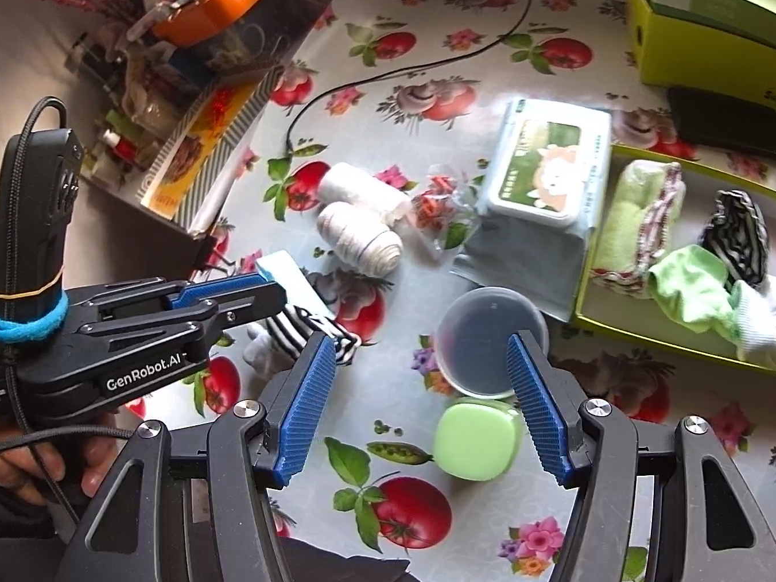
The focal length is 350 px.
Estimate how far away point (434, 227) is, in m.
0.302
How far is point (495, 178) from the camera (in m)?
0.244
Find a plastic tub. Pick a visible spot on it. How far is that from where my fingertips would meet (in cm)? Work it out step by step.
Where the fingertips would meet: pixel (421, 343), depth: about 12.9 cm
Plastic tub: pixel (475, 329), depth: about 21.3 cm
Ahead = object depth - fingertip depth = 21.3 - 12.9 = 8.4 cm
Right of the fingertips: about 3.4 cm
Down from the fingertips: about 1.5 cm
Total distance = sqrt(ahead^2 + right^2 + down^2) = sqrt(8.4^2 + 3.4^2 + 1.5^2) = 9.2 cm
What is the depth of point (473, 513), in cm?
20.9
